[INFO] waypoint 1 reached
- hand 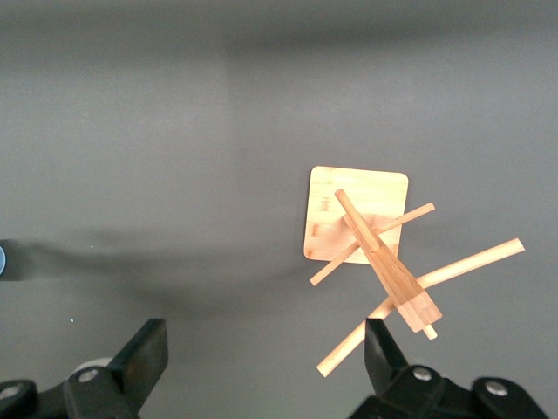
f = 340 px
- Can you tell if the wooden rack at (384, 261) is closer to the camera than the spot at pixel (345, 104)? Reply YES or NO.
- YES
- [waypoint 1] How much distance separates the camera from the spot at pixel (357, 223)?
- 37.4 centimetres
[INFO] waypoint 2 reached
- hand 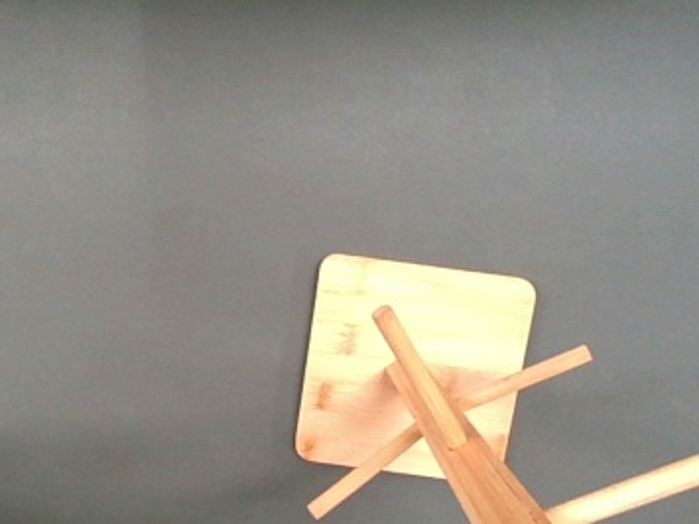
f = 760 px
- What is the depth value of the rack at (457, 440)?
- 35.9 centimetres
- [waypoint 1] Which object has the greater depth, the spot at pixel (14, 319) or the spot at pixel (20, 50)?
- the spot at pixel (14, 319)
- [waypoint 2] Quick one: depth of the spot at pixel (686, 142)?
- 59.2 centimetres
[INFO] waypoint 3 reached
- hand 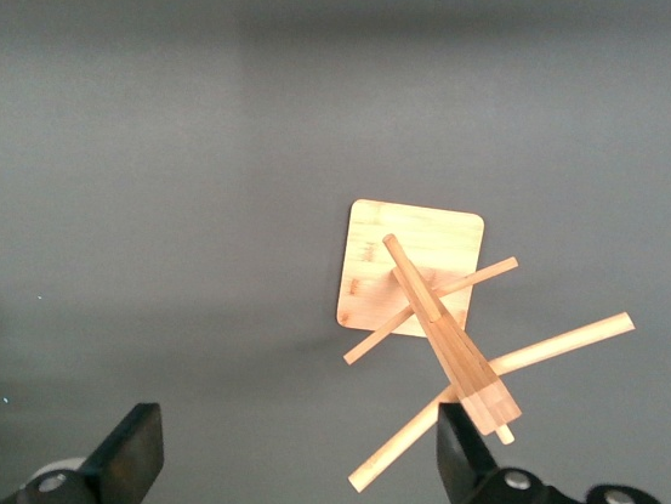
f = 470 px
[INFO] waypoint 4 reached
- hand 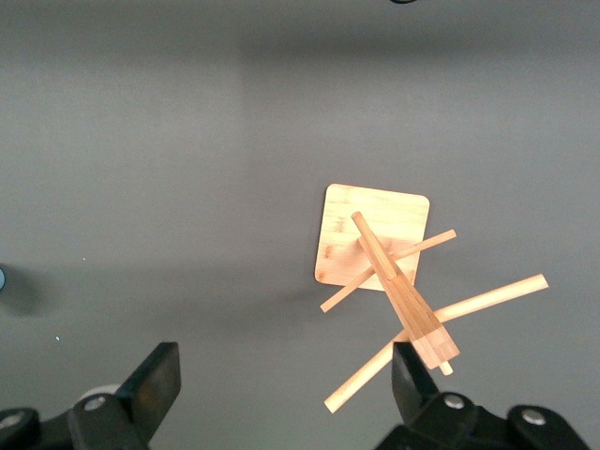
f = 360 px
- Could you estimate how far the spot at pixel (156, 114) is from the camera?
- 55.3 centimetres
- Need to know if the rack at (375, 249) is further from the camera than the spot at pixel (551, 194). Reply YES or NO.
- NO
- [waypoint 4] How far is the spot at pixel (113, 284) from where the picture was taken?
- 60.6 centimetres
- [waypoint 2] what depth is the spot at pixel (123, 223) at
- 56.3 centimetres
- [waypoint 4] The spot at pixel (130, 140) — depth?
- 56.1 centimetres
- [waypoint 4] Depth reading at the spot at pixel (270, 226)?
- 58.1 centimetres
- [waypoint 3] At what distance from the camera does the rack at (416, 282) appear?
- 35.3 centimetres
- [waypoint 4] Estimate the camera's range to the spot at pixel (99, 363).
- 63.4 centimetres
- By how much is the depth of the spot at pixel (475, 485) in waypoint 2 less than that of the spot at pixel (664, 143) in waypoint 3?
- 23.9 centimetres
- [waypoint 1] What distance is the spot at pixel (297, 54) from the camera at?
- 53.2 centimetres
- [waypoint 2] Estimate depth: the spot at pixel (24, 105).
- 55.1 centimetres
